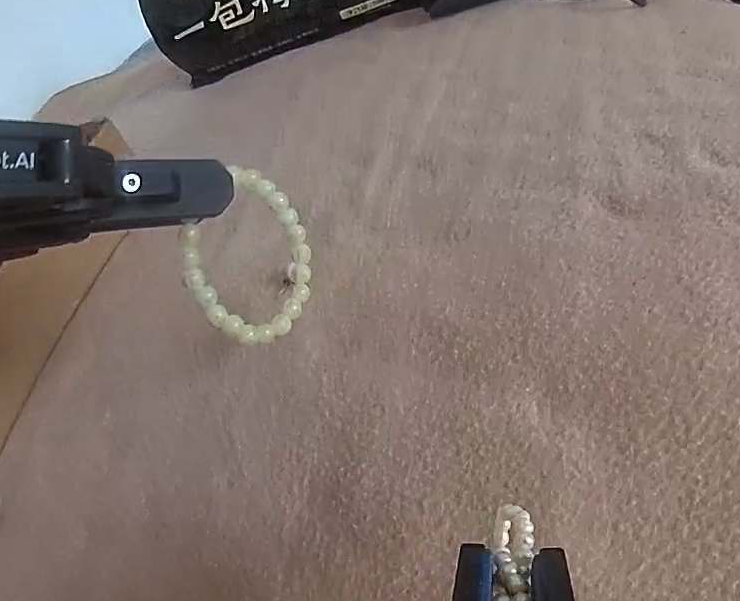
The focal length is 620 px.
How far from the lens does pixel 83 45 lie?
0.74 meters

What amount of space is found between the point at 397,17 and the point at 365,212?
0.798ft

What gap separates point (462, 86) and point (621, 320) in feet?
0.64

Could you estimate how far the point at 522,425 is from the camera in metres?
0.18

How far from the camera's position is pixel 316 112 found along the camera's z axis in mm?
377

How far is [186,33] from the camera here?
0.47 m

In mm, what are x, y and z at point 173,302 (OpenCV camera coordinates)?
(-100, -2, 300)

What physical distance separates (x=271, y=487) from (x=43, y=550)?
12.9 cm

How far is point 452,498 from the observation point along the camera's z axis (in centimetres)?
17.6

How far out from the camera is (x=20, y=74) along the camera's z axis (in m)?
0.65

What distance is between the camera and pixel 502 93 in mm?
315

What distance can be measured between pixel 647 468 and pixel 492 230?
11.9cm

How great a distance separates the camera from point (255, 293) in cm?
27.6

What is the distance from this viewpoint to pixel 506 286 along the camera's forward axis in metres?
0.22

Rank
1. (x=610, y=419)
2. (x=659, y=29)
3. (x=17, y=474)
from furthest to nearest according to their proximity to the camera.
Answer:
1. (x=659, y=29)
2. (x=17, y=474)
3. (x=610, y=419)

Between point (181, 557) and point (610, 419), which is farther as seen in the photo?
point (181, 557)

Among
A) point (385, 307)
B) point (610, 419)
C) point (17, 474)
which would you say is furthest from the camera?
point (17, 474)

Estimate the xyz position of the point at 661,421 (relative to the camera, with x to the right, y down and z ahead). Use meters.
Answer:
(0.086, 0.035, 0.165)

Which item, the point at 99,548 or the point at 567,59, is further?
the point at 567,59

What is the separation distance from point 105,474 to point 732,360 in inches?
9.79

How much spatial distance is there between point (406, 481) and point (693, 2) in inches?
13.94

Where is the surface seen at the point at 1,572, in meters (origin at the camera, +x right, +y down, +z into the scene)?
(-0.187, 0.118, 0.240)

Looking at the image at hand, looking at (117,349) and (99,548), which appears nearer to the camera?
(99,548)
